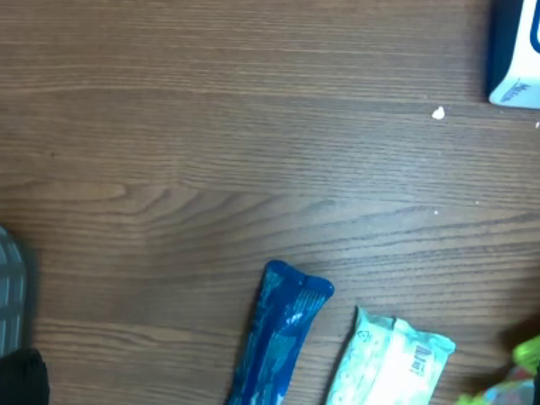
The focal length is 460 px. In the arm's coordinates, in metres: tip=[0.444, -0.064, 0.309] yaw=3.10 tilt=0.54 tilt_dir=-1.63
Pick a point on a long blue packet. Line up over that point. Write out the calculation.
Long blue packet: at (297, 294)
Going straight down, the gripper lands at: (278, 283)
Error right in the picture ~ 0.015 m
Error up in the picture ~ -0.008 m
Picture right, in the arm's axes = (cos(yaw), sin(yaw)) = (cos(3.10), sin(3.10)) = (-0.999, 0.042)
Picture up, in the arm's axes = (-sin(yaw), cos(yaw)) = (-0.042, -0.999)
Move = error right * picture right + error up * picture up = 0.015 * (-0.999, 0.042) + (-0.008) * (-0.042, -0.999) = (-0.015, 0.009) m
New position = tip + move = (0.444, -0.064) + (-0.015, 0.009) = (0.429, -0.055) m
Length of the move = sqrt((-0.015)**2 + 0.009**2) = 0.017 m
Already lined up (within 0.02 m)? 0.017 < 0.02, so yes
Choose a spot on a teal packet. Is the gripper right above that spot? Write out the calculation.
Teal packet: at (393, 360)
Going straight down, the gripper lands at: (278, 283)
Error right in the picture ~ 0.094 m
Error up in the picture ~ -0.060 m
Picture right, in the arm's axes = (cos(yaw), sin(yaw)) = (cos(3.10), sin(3.10)) = (-0.999, 0.042)
Picture up, in the arm's axes = (-sin(yaw), cos(yaw)) = (-0.042, -0.999)
Move = error right * picture right + error up * picture up = 0.094 * (-0.999, 0.042) + (-0.060) * (-0.042, -0.999) = (-0.091, 0.064) m
New position = tip + move = (0.444, -0.064) + (-0.091, 0.064) = (0.353, 0.000) m
Length of the move = sqrt((-0.091)**2 + 0.064**2) = 0.111 m
Lined up (within 0.02 m)? 0.111 >= 0.02, so no
